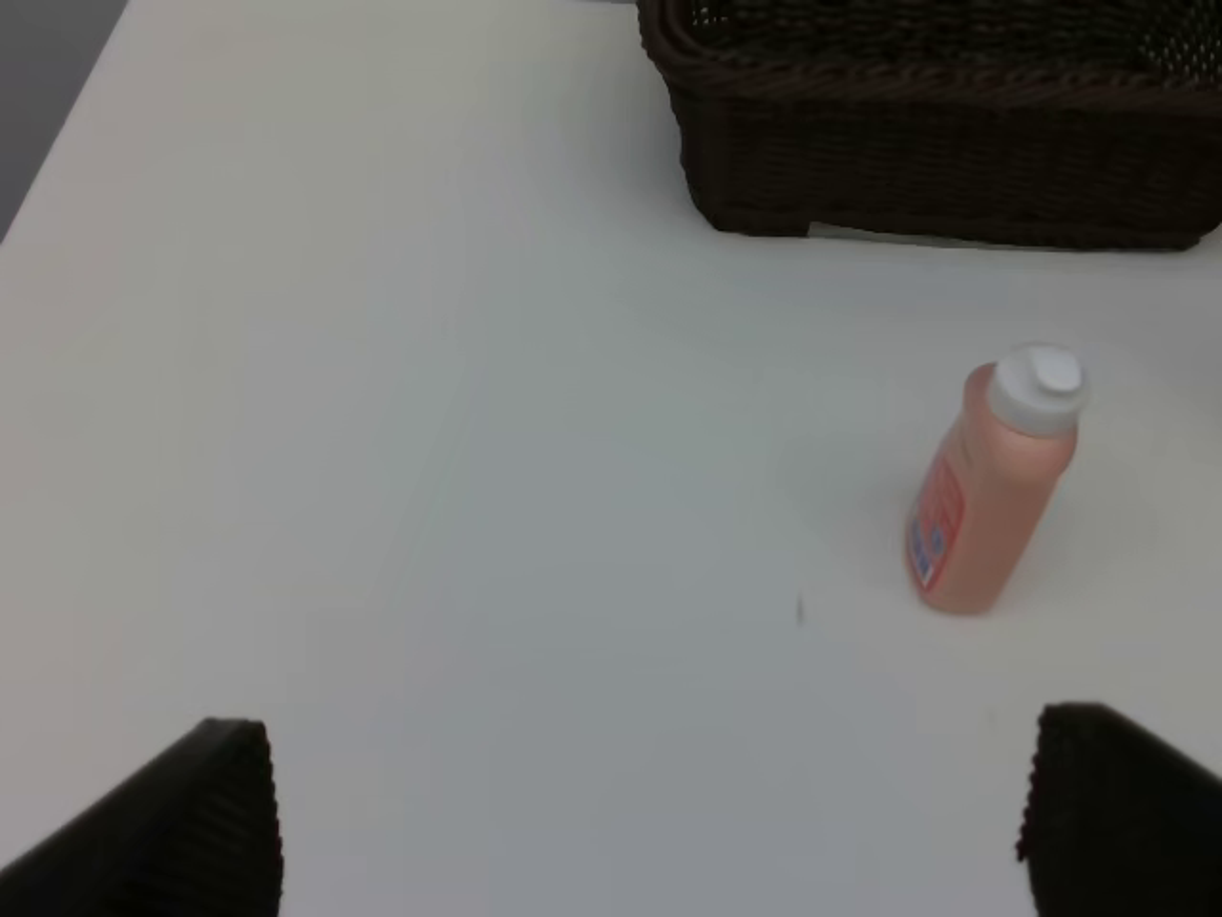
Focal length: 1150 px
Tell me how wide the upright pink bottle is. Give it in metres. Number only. 0.039
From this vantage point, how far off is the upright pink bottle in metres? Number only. 0.353
